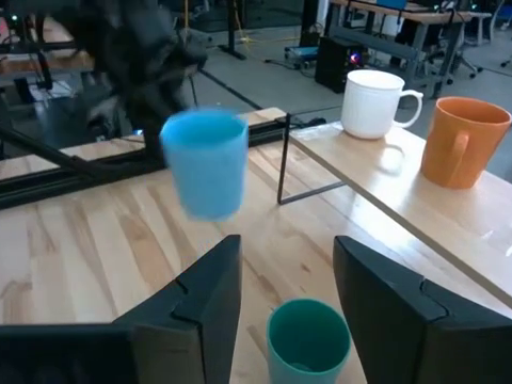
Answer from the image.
The off-center distance of the orange mug from the gripper centerline is 22 centimetres to the right.
Depth-wise, along the approach, the orange mug lies in front of the fingers by 30 centimetres.
The green cup is at a depth of 36 centimetres.
